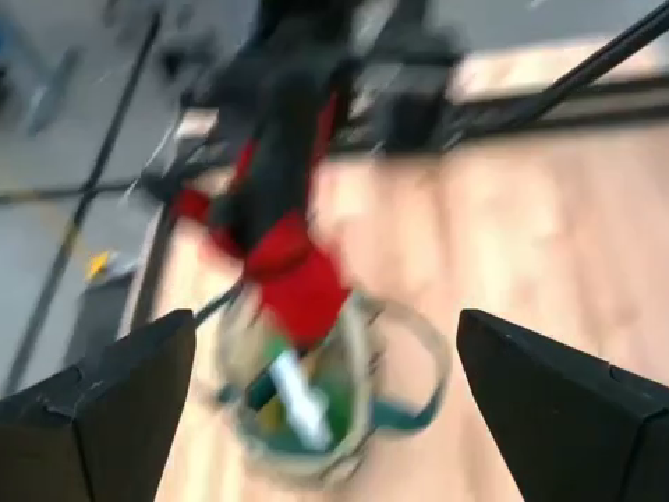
Query: To point directly at the bag at (x=333, y=396), which way does the arm need to shift in the wrist camera view, upward or downward?
Result: Down.
Query: Suppose you drive the end effector forward by 0.12 meters. Would you still come up short of the bag at (x=333, y=396)?
Result: Yes.
Query: Tell me whether the bag at (x=333, y=396) is left or right of the end effector.
Result: Right.
